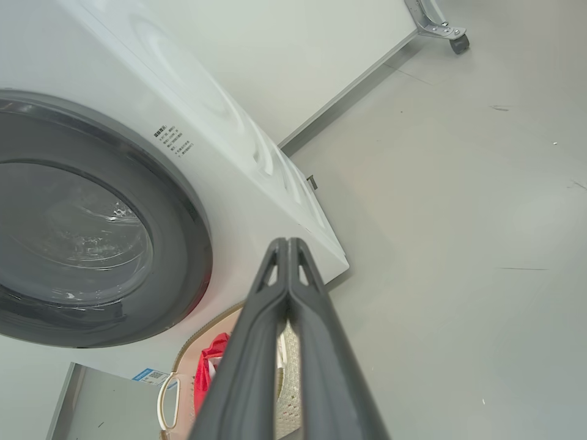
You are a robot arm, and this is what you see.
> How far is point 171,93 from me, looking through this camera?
~41.3 centimetres
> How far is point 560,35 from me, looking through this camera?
~70.2 centimetres
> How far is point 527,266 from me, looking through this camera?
~46.1 centimetres
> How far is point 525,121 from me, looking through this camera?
~62.6 centimetres
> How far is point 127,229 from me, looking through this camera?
~48.8 centimetres
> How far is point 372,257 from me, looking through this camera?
~65.5 centimetres
